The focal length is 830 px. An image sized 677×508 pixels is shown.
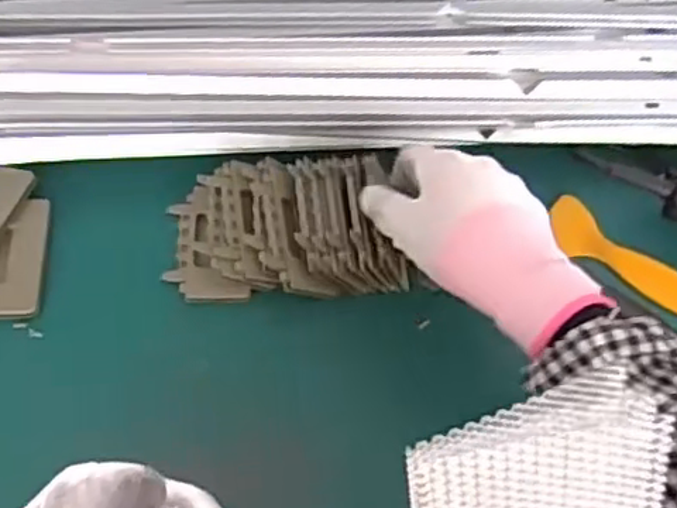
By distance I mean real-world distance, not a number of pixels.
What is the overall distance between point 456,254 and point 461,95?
0.15 metres

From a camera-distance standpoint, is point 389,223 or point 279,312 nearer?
point 389,223

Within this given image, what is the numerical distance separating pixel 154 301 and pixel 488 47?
273 millimetres

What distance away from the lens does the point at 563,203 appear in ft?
1.92

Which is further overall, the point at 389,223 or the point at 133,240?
the point at 133,240

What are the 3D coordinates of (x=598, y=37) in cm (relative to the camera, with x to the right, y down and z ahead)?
(17.4, -14.5, 56.4)

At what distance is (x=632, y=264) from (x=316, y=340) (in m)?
0.22

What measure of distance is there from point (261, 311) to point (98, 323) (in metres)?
0.10

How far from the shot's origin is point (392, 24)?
1.828 feet

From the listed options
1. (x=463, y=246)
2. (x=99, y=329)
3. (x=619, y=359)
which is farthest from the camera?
(x=99, y=329)

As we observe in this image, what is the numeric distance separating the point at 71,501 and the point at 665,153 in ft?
1.52

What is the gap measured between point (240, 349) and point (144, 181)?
13.6 cm

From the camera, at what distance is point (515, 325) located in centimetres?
42.4

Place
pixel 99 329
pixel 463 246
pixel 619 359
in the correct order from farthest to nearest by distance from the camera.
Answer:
pixel 99 329, pixel 463 246, pixel 619 359

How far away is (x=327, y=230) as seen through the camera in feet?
1.70

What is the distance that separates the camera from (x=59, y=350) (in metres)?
0.51

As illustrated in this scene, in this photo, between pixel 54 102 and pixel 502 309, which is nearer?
pixel 502 309

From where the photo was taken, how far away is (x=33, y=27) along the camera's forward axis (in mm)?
536

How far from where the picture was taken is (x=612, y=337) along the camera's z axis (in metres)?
0.39

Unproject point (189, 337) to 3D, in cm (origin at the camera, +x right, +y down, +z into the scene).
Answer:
(-9.3, 5.3, 51.9)

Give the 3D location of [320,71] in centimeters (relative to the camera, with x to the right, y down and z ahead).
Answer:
(-1.2, -12.2, 55.5)

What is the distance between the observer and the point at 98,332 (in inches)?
20.28

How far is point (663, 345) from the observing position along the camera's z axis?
1.301 feet
